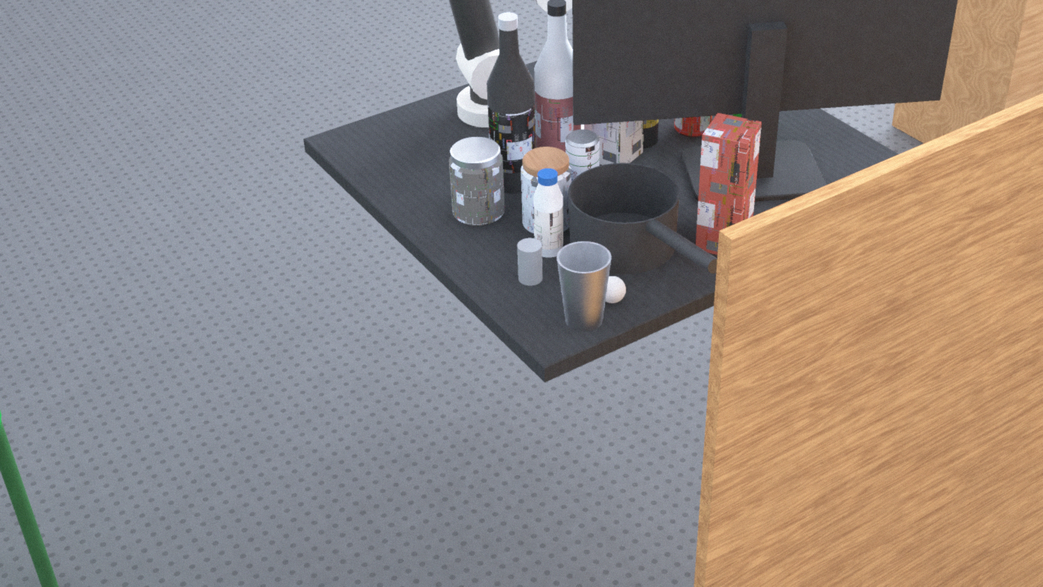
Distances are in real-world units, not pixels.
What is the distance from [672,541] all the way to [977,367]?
0.894 metres

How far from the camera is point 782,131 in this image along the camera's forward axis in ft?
7.940

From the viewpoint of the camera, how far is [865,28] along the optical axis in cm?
216.3

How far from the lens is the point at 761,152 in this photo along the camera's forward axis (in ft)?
7.391

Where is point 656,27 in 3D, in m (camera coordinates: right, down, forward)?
(0.209, -0.410, 2.131)

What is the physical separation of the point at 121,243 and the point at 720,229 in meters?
1.854

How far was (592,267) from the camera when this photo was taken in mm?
1988

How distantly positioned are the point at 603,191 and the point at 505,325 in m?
0.320

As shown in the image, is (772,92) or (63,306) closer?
(772,92)

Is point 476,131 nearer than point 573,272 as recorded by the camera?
No

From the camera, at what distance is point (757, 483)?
66.07 inches

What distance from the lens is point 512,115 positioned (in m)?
2.195

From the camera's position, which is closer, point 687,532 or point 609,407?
point 687,532

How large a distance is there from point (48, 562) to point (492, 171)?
1105 millimetres

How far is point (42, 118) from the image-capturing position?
12.903ft

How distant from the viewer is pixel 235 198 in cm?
357.2

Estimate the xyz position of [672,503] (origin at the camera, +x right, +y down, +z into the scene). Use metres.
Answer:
(0.291, 0.407, 2.666)

